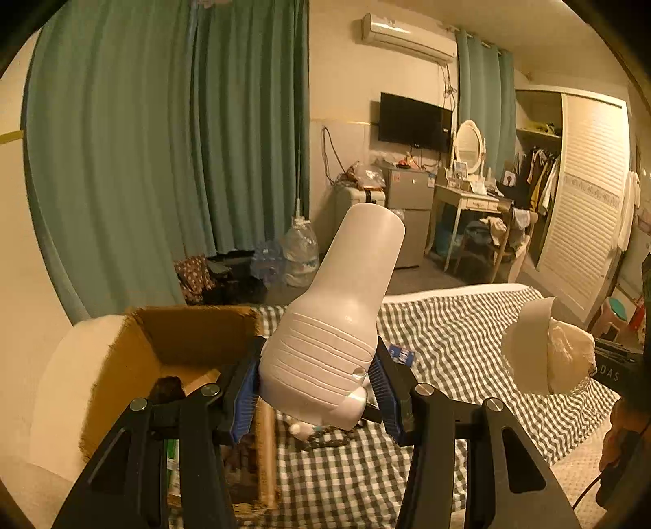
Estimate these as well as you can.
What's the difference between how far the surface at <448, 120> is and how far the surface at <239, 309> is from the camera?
~127cm
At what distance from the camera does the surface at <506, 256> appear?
~145cm
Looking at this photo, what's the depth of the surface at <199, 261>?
~160cm
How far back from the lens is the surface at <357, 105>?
~157cm
